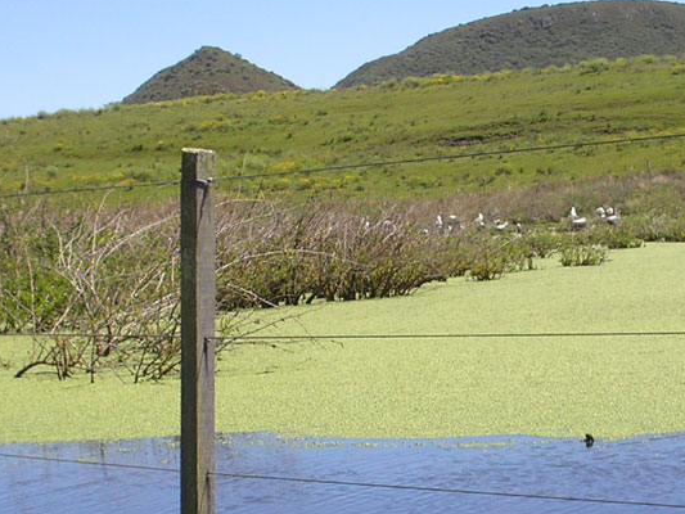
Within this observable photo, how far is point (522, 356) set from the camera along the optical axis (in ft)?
32.1

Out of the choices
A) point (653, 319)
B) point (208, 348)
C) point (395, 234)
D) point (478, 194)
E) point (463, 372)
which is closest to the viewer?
point (208, 348)

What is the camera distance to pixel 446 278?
1630cm

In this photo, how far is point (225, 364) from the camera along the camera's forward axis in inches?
419

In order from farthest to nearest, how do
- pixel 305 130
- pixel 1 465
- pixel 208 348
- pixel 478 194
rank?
1. pixel 305 130
2. pixel 478 194
3. pixel 1 465
4. pixel 208 348

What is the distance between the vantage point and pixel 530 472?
21.7 ft

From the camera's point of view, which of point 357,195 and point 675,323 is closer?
point 675,323

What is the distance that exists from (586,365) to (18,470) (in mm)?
3676

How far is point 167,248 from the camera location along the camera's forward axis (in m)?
10.7

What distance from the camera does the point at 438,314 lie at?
12488 millimetres

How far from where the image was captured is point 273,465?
23.4 feet

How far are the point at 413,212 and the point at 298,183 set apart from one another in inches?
578

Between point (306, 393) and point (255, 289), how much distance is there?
4.48m

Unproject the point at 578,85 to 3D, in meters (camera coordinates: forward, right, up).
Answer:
(51.53, 8.47, 6.13)

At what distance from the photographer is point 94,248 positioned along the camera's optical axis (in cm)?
1047

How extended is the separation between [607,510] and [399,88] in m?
53.1

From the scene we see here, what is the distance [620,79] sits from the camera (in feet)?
171

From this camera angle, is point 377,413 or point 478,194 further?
point 478,194

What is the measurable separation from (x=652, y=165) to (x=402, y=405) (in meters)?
26.3

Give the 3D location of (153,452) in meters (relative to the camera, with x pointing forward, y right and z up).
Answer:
(7.62, -0.99, -1.04)

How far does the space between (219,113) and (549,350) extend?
43.5 metres

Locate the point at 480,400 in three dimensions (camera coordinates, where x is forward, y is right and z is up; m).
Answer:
(8.29, 0.80, -0.83)

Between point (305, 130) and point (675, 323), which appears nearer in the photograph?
point (675, 323)
